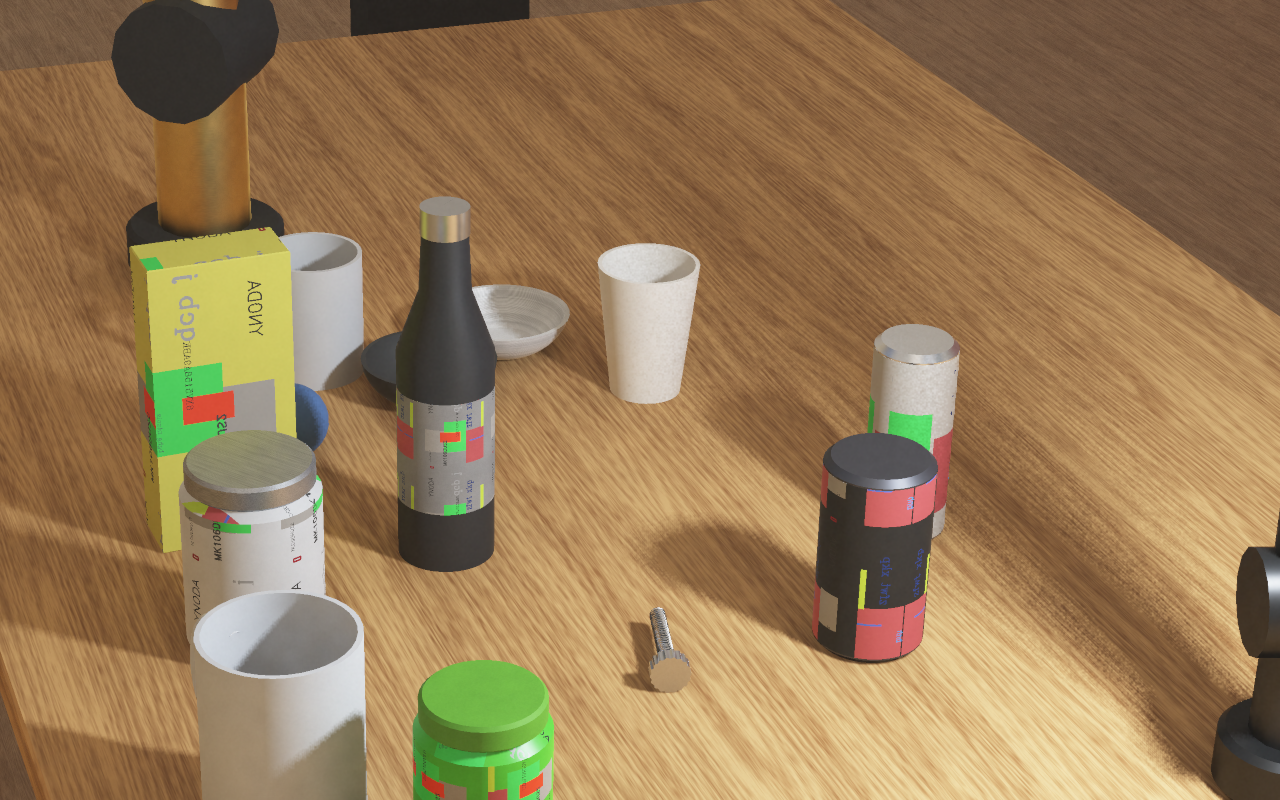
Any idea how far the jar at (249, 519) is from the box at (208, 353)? 0.16 meters
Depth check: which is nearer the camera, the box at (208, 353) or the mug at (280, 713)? the mug
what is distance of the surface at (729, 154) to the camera 2.29 meters
